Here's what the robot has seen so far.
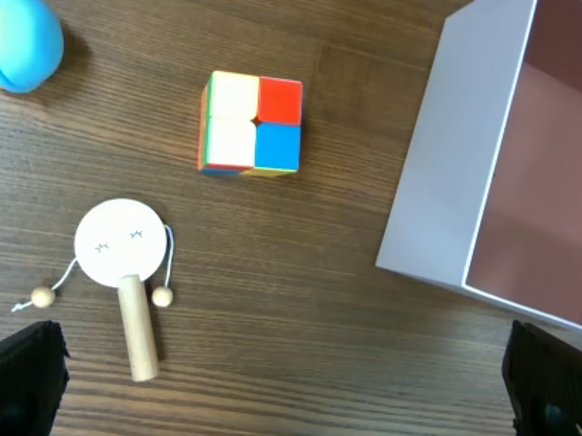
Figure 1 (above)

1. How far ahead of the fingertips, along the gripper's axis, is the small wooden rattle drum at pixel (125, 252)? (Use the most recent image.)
About 14.6 cm
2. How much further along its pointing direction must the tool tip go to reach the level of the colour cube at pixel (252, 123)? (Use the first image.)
About 16.3 cm
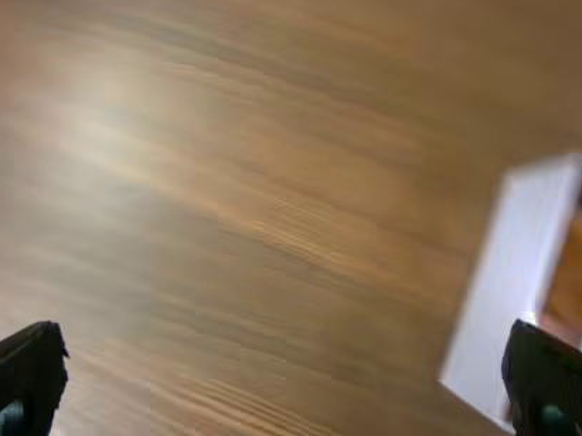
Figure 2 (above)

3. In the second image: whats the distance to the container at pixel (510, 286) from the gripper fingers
About 28.4 cm
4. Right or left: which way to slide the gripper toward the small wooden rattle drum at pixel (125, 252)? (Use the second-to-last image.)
Left
